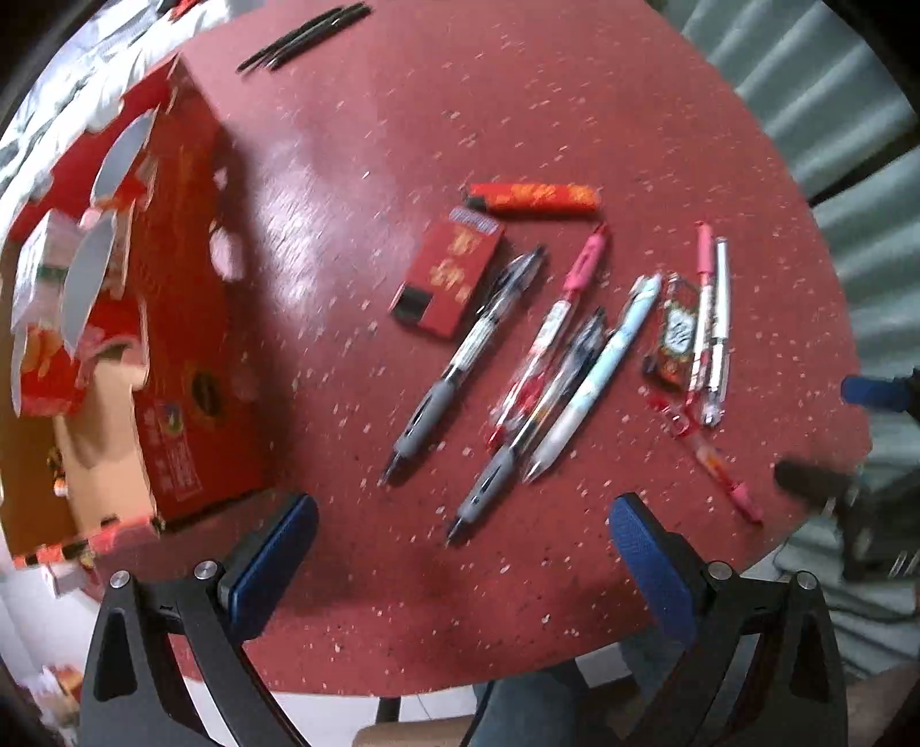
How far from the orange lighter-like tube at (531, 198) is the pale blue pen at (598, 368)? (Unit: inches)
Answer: Best guess: 4.0 in.
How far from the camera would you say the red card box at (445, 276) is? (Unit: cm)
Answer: Around 17.4 cm.
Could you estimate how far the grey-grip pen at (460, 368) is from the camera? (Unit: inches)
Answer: 6.7 in, roughly.
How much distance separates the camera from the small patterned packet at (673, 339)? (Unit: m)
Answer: Close to 0.177 m.
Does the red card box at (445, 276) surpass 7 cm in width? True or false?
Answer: False
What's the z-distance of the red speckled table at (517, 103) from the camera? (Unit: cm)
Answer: Close to 18.7 cm.
